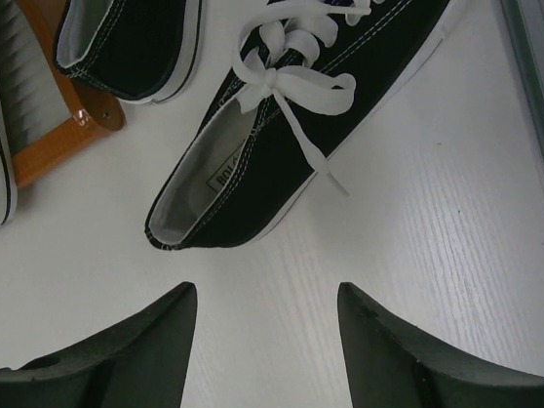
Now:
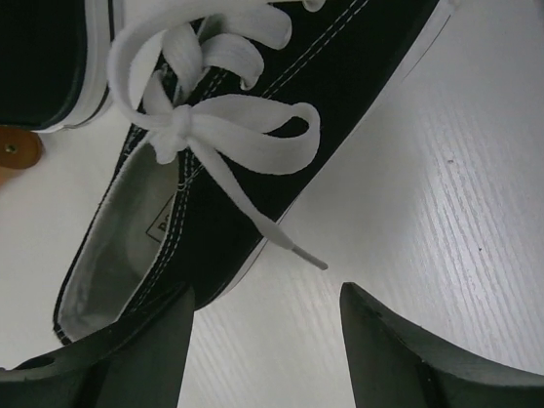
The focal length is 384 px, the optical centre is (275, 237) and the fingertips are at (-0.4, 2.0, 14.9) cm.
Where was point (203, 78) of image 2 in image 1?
[283, 55]
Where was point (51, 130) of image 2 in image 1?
[141, 101]
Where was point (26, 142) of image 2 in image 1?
[116, 113]
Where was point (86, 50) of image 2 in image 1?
[180, 44]
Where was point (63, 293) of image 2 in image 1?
[155, 205]
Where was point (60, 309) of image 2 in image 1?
[151, 217]
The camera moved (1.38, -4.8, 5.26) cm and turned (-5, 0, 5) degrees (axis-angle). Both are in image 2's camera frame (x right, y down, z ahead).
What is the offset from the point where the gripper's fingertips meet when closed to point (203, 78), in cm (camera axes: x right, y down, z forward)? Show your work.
In image 1: (283, 55)
Lens distortion: small
Without the rotation = (283, 55) rotated by (5, 0, -5) degrees = (265, 12)
Parallax in y = 12 − 78 = -66 px
Pixels from centre = 12 − 237 = -225 px
Depth = (focal length × move down − pixels from centre × move ahead) / parallax = (384 × (-4.8) − (-225) × 5.26) / (-66) = (-1843.2 − (-1183.5)) / (-66) = -659.7 / (-66) = 10.0 cm
Right of the camera = (x − centre x) × depth / focal length = (203 − 275) × 10.0 / 384 = -1.9 cm
Down from the camera = (y − centre y) × depth / focal length = (78 − 237) × 10.0 / 384 = -4.1 cm
Offset = (right, down, depth) − fingertips = (-1.9, -4.1, 10.0) − (-0.4, 2.0, 14.9) = (-1.5, -6.1, -4.9) cm
If I closed now, would that point be between the fingertips? no
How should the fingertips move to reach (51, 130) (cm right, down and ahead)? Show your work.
In image 1: (141, 101)
Lens distortion: small
Without the rotation = (141, 101) rotated by (5, 0, -5) degrees = (123, 75)
Parallax in x = 123 − 51 = 72 px
Pixels from centre = 123 − 275 = -152 px
Depth = (focal length × move right − pixels from centre × move ahead) / parallax = (384 × 1.38 − (-152) × 5.26) / 72 = (529.92 − (-799.52)) / 72 = 1329.44 / 72 = 18.5 cm
Right of the camera ≈ -11.0 cm
Down from the camera ≈ -5.2 cm
Offset = (right, down, depth) − fingertips = (-11.0, -5.2, 18.5) − (-0.4, 2.0, 14.9) = (-10.6, -7.2, 3.6) cm
If I closed now, would that point be between the fingertips? no
